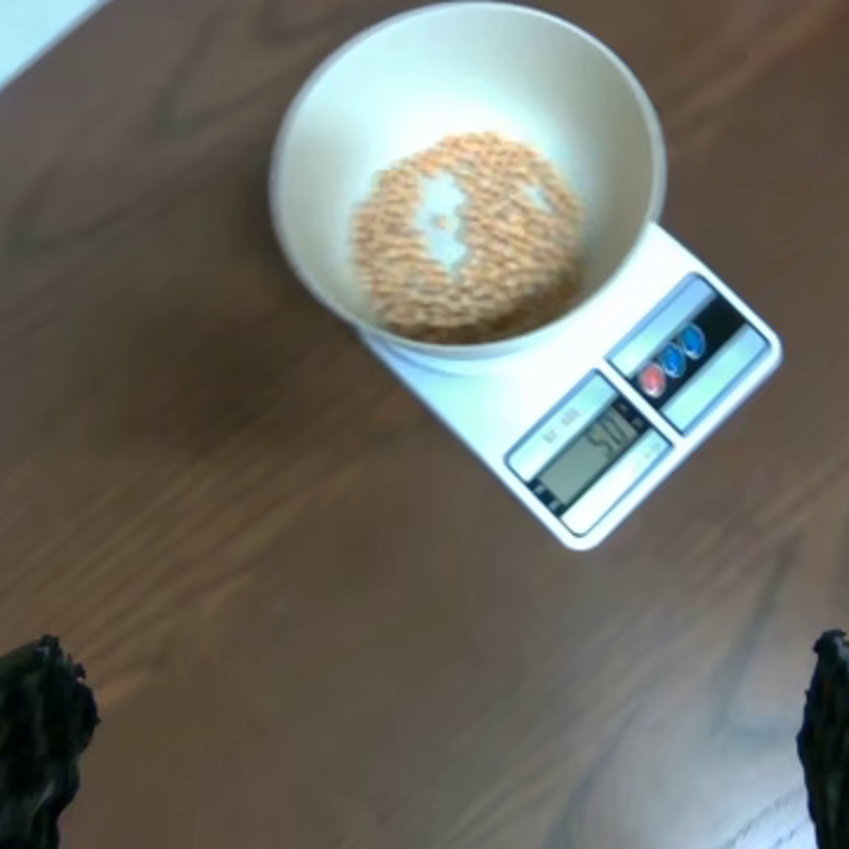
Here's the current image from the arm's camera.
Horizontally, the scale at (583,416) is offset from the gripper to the right.
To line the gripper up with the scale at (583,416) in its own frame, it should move 66 mm to the right and 92 mm down.
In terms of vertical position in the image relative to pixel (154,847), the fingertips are further up.
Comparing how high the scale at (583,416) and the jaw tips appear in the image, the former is higher.
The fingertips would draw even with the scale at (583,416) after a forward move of 275 mm.
